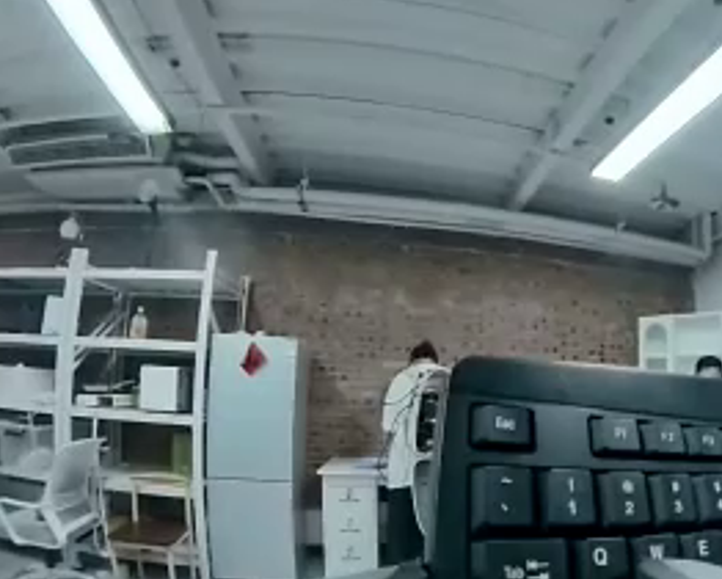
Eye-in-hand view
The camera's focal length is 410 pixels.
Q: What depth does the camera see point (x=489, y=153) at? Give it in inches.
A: About 111.9 inches
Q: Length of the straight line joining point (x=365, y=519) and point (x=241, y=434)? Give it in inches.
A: About 35.7 inches
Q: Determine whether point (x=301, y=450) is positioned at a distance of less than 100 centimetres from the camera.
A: No
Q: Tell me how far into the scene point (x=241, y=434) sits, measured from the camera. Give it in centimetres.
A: About 253.3 centimetres
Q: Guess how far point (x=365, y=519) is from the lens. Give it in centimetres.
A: About 241.4 centimetres
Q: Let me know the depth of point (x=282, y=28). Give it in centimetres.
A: About 209.2 centimetres
